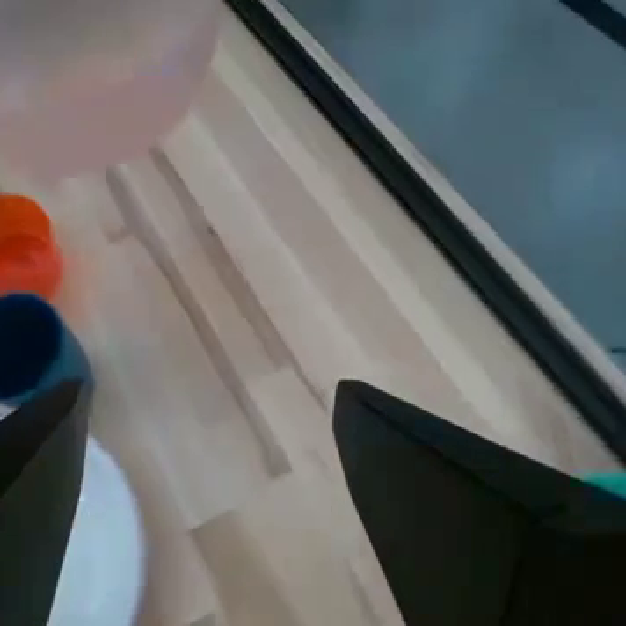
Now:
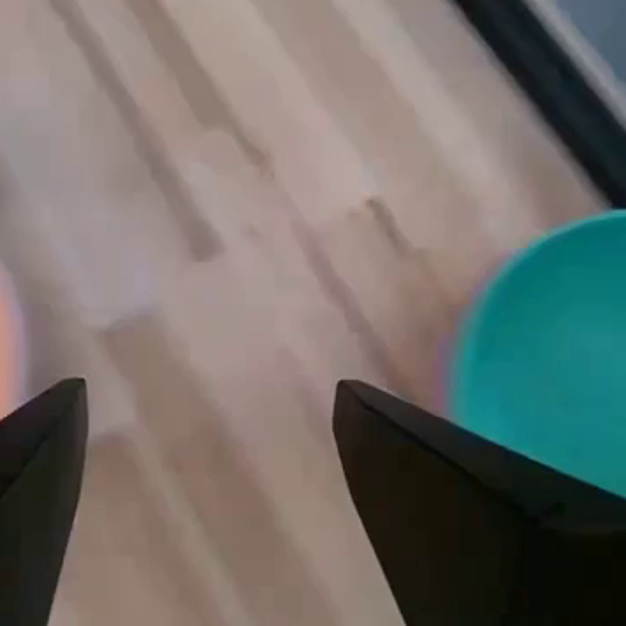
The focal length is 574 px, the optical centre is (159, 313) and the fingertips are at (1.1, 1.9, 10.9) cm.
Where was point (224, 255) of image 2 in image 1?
[291, 472]
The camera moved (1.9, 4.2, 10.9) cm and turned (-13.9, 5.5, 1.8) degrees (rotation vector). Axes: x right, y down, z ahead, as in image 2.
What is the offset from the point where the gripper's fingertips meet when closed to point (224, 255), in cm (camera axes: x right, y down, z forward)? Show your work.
In image 1: (291, 472)
Lens distortion: small
Corrected for the turn = (291, 472) rotated by (13.9, -5.5, -1.8) degrees = (233, 324)
Parallax in y = 324 - 255 = 69 px
Pixels from centre = 324 - 313 = 11 px
Depth = (focal length * move down - pixels from centre * move ahead) / parallax = (574 * 4.2 - 11 * 10.9) / 69 = (2410.8 - 119.9) / 69 = 2290.9 / 69 = 33.2 cm
Right of the camera = (x - centre x) * depth / focal length = (224 - 159) * 33.2 / 574 = 3.8 cm
Down from the camera = (y - centre y) * depth / focal length = (255 - 313) * 33.2 / 574 = -3.4 cm
Offset = (right, down, depth) - fingertips = (3.8, -3.4, 33.2) - (1.1, 1.9, 10.9) = (2.7, -5.3, 22.3) cm
Between the fingers? no
